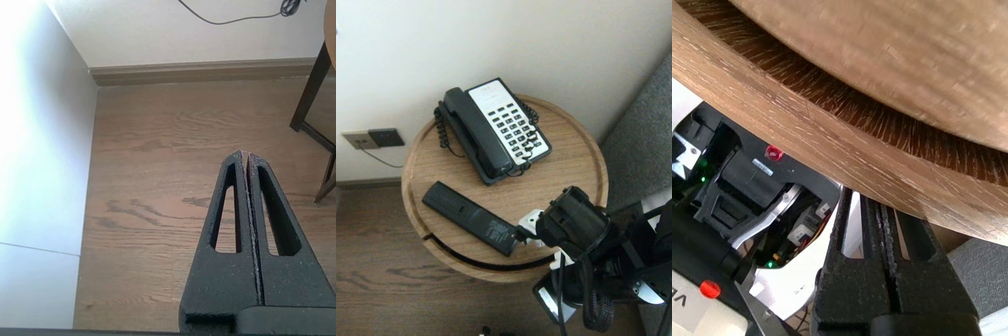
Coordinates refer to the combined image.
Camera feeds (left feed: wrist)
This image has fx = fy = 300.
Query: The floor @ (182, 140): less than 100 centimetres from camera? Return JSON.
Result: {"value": true}
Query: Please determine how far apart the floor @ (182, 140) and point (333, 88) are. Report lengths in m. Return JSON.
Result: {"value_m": 0.472}
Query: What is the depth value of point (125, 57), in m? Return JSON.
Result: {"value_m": 0.847}
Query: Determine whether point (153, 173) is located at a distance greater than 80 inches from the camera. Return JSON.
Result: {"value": false}
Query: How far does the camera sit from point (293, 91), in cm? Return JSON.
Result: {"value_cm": 85.0}
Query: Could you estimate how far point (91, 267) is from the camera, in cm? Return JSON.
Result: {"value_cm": 77.2}
